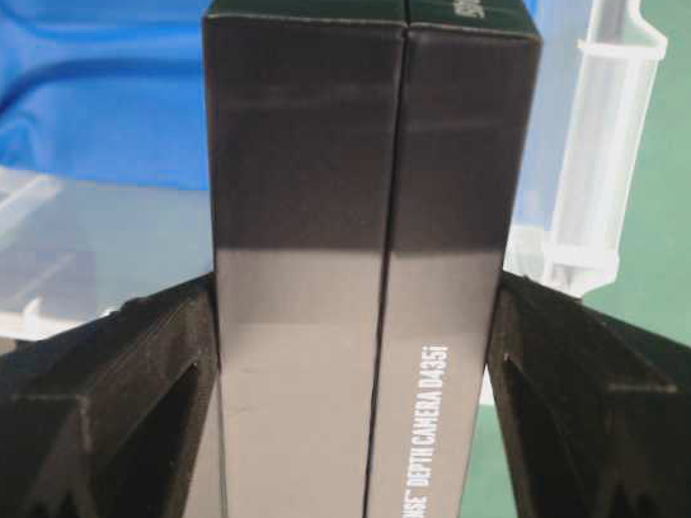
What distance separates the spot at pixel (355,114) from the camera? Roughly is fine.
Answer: 115 mm
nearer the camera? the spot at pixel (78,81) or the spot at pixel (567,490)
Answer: the spot at pixel (567,490)
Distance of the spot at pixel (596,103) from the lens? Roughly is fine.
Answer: 260 mm
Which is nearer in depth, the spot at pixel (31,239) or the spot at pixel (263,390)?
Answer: the spot at pixel (263,390)
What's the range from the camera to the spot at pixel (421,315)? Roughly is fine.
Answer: 139 mm
